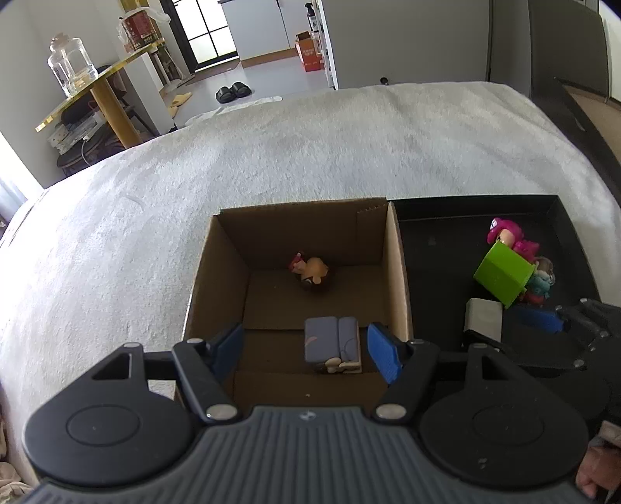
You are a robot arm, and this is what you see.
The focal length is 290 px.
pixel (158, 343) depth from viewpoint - 300 mm
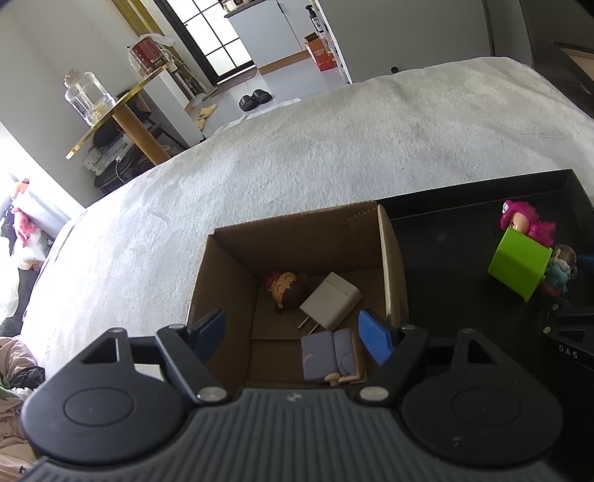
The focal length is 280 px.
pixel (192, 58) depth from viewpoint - 2507 mm
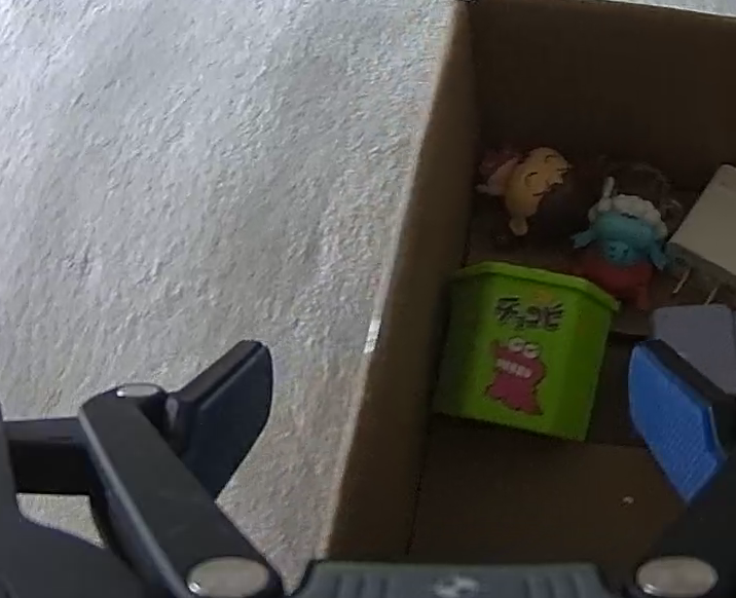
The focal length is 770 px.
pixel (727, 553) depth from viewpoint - 64 mm
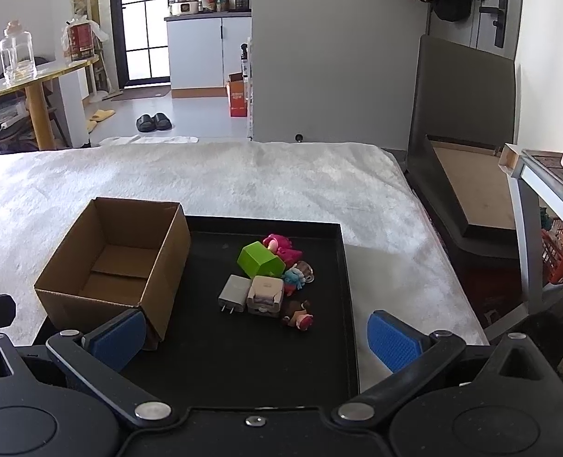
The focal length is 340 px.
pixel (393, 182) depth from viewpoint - 763 mm
